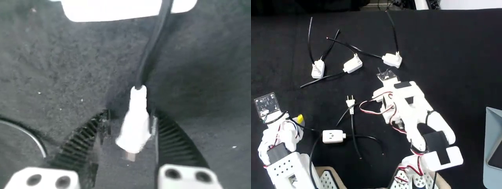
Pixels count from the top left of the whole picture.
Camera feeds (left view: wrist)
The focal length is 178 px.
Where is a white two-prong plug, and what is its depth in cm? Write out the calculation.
Location: (135, 121)
Edges: (123, 118), (150, 127)
Size in pixels = √((150 − 123)² + (127 − 118)²) = 28 px
True size ≈ 1.8 cm
Depth = focal length × true size / size in pixels = 178 × 1.8 / 28 = 11.4 cm
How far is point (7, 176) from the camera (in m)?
0.17
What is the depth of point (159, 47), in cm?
9.0
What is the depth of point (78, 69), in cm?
10.1
